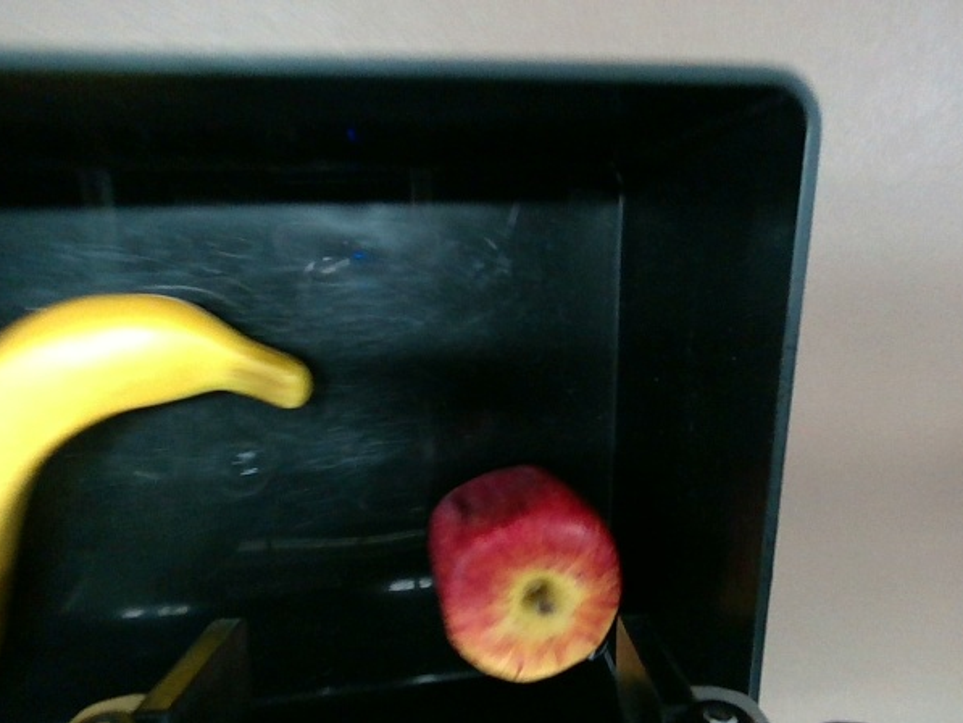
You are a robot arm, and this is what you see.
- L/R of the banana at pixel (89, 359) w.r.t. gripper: left
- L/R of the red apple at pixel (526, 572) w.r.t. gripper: right
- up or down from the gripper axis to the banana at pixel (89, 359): up
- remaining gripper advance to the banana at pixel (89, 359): 3.4 centimeters
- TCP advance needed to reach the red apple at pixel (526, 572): 3.8 centimeters
